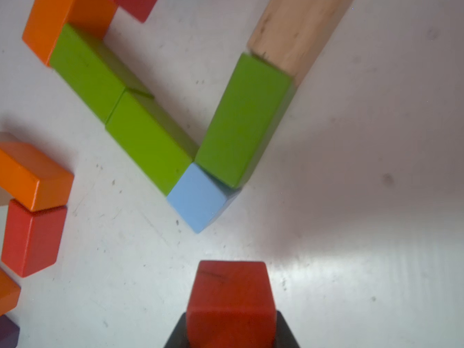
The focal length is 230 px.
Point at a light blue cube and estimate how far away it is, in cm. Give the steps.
Pixel: (199, 197)
Endpoints: (177, 182), (220, 213)
Size in the image = sqrt((220 - 177)**2 + (213 - 182)**2) = 53 px
Real size ~ 3.3 cm
Depth = focal length * real size / size in the image = 230 * 3.3 / 53 = 14.3 cm
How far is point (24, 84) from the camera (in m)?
0.21
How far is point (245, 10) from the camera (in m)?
0.14
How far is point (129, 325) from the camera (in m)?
0.22
